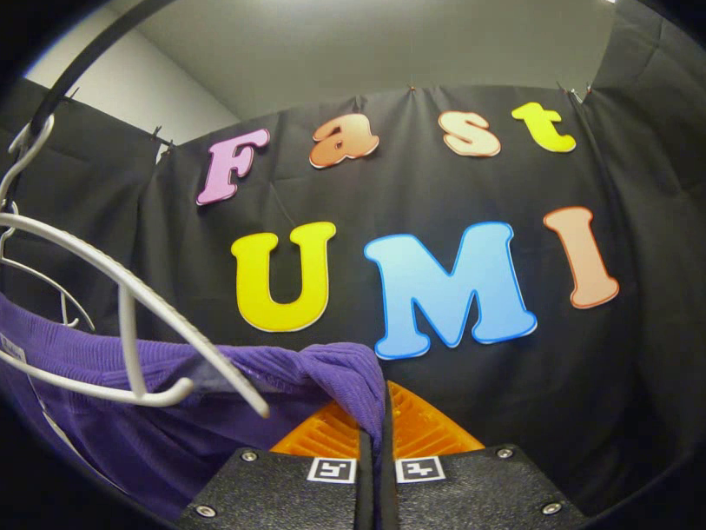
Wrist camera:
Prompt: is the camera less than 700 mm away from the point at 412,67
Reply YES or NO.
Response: NO

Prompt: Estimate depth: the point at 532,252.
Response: The camera is 550 mm from the point at 532,252.

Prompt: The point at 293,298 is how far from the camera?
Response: About 683 mm.

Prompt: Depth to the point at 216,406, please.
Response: Maybe 145 mm.

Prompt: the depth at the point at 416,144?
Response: 722 mm from the camera.

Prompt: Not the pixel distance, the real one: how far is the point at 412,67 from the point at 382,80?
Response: 283 mm or so.

